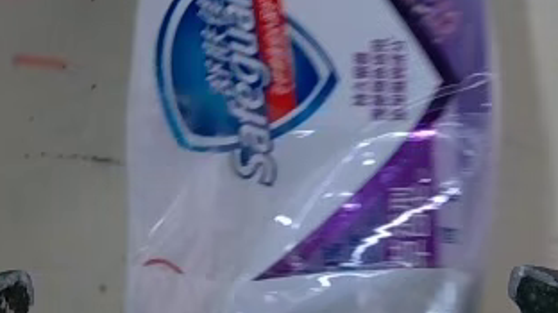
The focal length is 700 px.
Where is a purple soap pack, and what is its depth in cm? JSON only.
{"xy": [310, 113], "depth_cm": 11.5}
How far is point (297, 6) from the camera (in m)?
0.121
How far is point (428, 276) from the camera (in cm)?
10.8
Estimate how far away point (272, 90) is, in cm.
11.7
